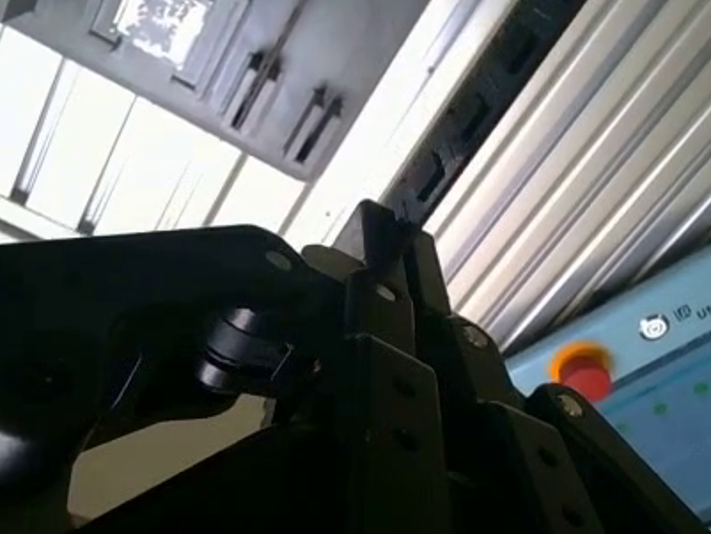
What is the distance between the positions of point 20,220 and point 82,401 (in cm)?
37.2

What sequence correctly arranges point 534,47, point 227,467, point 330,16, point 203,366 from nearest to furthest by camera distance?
point 227,467
point 203,366
point 534,47
point 330,16

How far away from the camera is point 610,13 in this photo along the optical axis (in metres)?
0.349

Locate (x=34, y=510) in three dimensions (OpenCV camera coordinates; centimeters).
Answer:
(-3.1, 2.4, 6.8)

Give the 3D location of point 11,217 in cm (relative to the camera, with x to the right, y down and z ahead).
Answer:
(-19.7, -2.8, 40.2)

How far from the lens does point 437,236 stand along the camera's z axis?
1.351 feet

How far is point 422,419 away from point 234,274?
0.117 ft

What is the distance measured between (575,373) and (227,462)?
0.350 meters

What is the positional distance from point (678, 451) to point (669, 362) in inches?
3.02

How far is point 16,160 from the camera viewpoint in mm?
385

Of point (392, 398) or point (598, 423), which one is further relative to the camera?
point (598, 423)

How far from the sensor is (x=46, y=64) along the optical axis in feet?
1.179

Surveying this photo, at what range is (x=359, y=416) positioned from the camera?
0.266 ft

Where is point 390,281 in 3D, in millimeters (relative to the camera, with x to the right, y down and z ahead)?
(6, 3, 124)

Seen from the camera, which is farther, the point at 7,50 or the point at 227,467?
the point at 7,50

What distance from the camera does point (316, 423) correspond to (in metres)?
0.093

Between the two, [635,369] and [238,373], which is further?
[635,369]

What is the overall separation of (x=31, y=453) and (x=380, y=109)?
327 millimetres

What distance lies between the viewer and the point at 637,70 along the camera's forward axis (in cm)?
36.3

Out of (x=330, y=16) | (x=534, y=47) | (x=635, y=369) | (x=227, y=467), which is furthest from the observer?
(x=635, y=369)

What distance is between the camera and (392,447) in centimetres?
7.8

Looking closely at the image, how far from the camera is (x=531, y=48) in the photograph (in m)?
0.134

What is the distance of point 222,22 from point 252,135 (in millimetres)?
60
